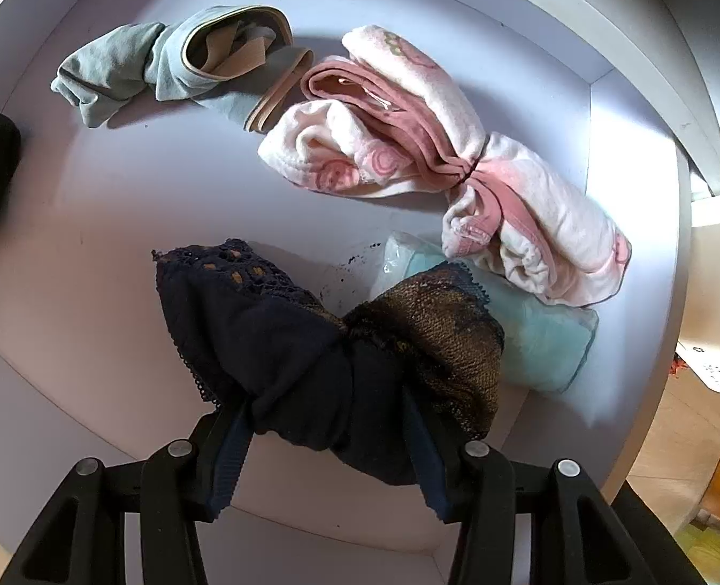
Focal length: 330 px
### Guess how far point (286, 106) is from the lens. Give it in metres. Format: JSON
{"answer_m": 0.185}

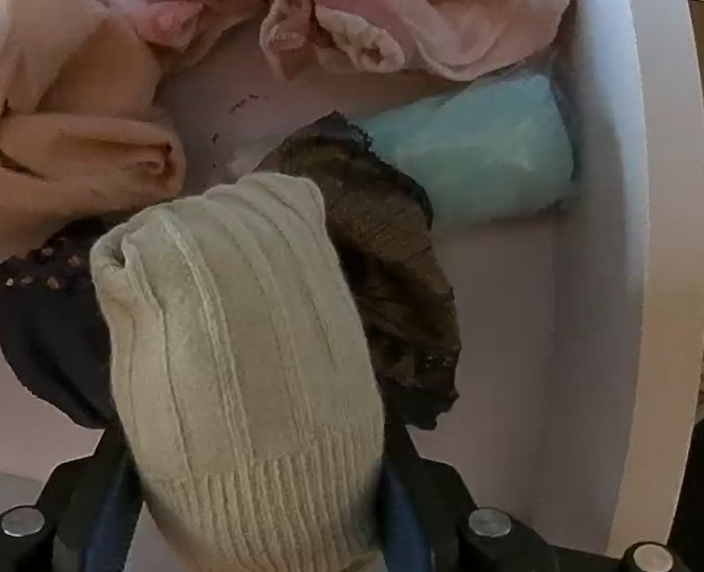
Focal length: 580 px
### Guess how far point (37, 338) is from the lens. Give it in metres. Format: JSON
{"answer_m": 0.159}

